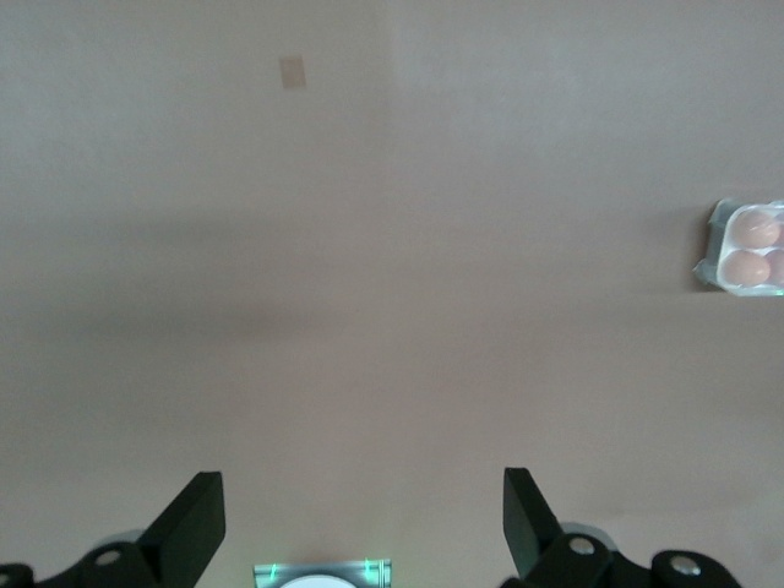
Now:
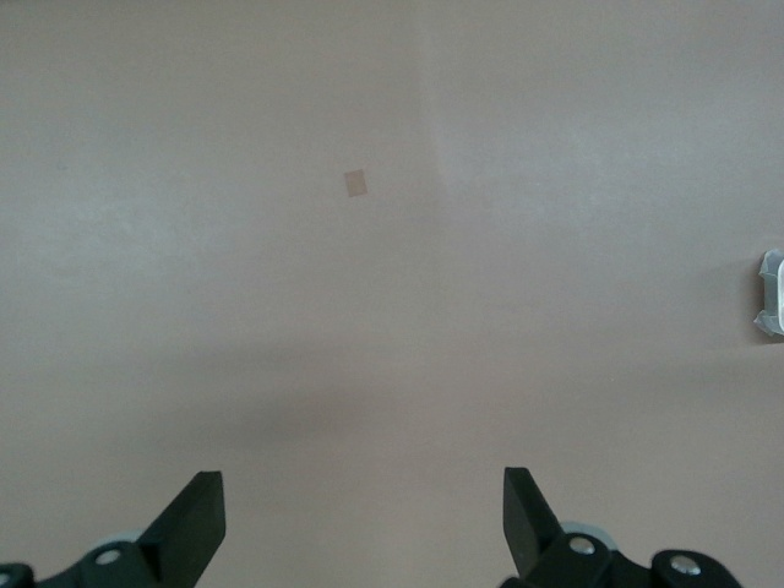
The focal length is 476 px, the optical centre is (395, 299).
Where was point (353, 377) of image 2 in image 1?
[281, 299]
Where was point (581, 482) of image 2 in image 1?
[506, 412]
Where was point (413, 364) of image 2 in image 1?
[348, 289]
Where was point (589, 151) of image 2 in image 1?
[565, 65]
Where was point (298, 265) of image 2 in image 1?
[220, 167]
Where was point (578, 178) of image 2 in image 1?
[548, 96]
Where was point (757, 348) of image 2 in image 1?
[691, 296]
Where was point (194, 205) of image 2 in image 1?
[84, 77]
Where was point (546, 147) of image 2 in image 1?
[519, 55]
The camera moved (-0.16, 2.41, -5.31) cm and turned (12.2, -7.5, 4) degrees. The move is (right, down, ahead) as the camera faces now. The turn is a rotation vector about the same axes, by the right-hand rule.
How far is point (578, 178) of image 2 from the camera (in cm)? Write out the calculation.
Match in image 1: (548, 96)
Lens distortion: small
Without the rotation = (548, 96) rotated by (-12.2, 7.5, -4) degrees = (596, 189)
Parallax in x = 596 - 578 = 18 px
Pixels from centre = 596 - 395 = 201 px
Depth = (focal length * move right - pixels from centre * move ahead) / parallax = (476 * (-0.16) - 201 * (-5.31)) / 18 = (-76.16 - (-1067.31)) / 18 = 991.15 / 18 = 55.1 cm
